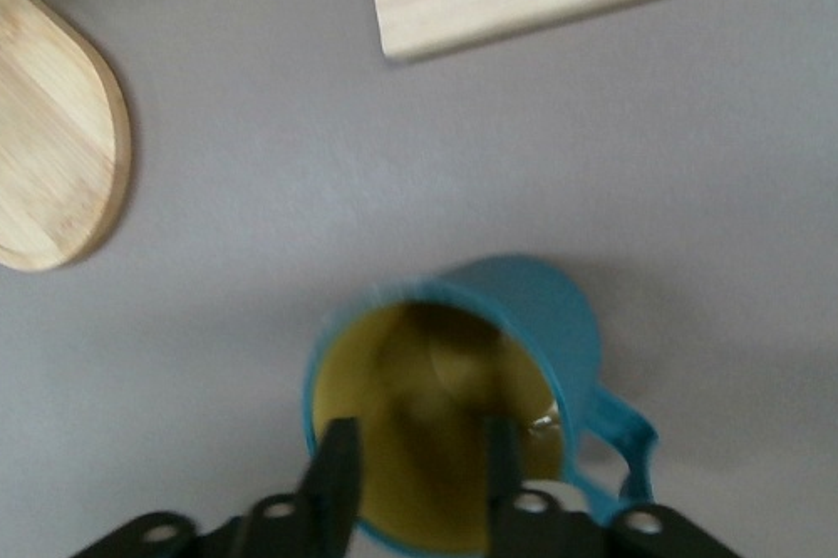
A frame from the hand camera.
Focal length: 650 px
Q: Robot, how far are your fingertips from the cup?
A: about 9.2 centimeters
